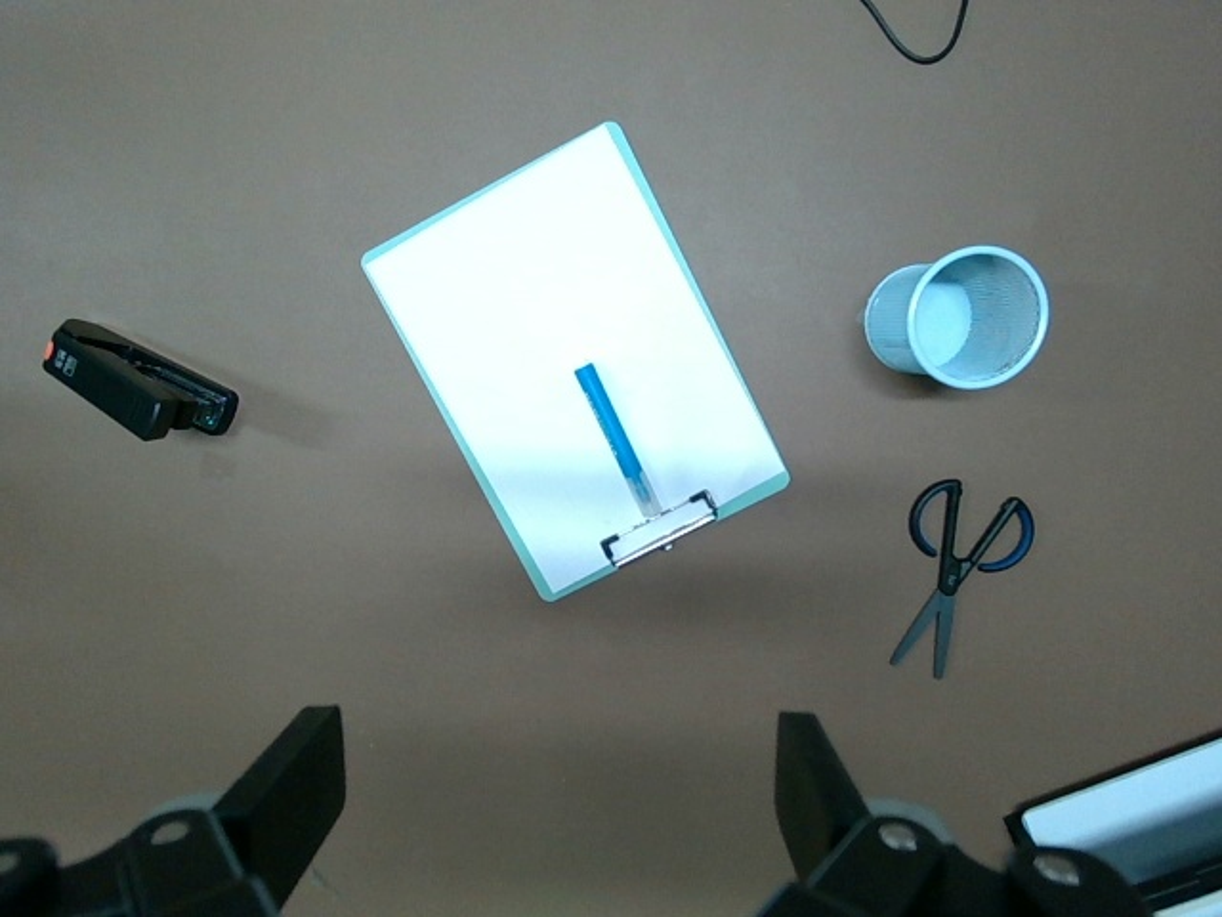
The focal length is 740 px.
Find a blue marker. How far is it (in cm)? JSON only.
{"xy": [587, 377], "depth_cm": 56.4}
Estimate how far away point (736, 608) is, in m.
0.601
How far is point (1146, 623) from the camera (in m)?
0.591
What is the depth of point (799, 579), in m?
0.595
